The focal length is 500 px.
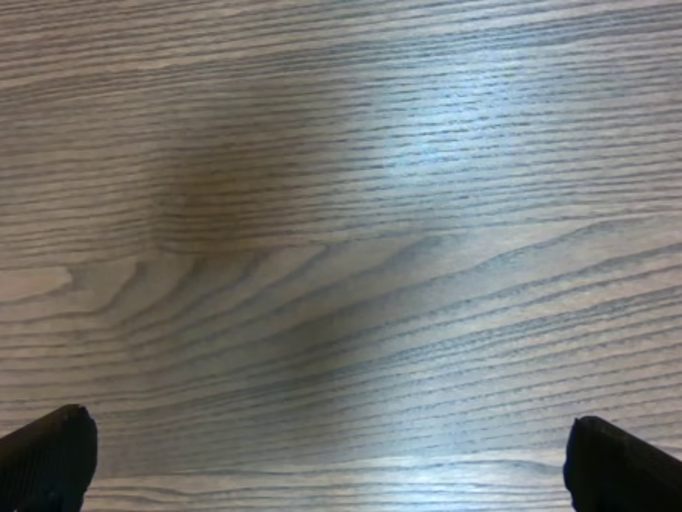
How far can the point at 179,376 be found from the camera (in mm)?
257

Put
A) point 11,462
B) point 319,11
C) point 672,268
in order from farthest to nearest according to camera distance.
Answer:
point 672,268, point 319,11, point 11,462

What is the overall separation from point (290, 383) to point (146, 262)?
9.6 centimetres

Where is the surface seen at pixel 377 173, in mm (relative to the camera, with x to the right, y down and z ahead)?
(17, -39, 234)

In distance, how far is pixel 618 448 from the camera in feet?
0.261

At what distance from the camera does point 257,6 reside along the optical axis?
0.220 m

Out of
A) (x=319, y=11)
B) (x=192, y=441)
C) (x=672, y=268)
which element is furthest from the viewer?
(x=192, y=441)

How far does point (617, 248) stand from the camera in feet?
0.782

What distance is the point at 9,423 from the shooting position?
0.266 metres

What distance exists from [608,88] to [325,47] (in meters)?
0.129

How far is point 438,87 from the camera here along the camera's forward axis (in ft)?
0.739

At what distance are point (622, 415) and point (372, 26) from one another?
0.757ft

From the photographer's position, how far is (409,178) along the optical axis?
23.4 centimetres

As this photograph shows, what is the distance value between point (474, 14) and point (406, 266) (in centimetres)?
11.8

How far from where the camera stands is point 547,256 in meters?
0.240

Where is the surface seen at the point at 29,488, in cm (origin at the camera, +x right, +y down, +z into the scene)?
(-4.8, 3.6, 7.5)

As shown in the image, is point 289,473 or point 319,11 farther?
point 289,473

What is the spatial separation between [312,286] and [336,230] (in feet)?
0.101

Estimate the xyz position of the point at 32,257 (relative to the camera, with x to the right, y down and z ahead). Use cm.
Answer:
(-15.6, 0.1, 24.6)

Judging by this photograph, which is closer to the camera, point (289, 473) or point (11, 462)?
point (11, 462)

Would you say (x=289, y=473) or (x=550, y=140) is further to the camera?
(x=289, y=473)

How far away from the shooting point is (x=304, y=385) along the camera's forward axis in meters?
0.257

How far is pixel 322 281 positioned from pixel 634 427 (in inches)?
7.11
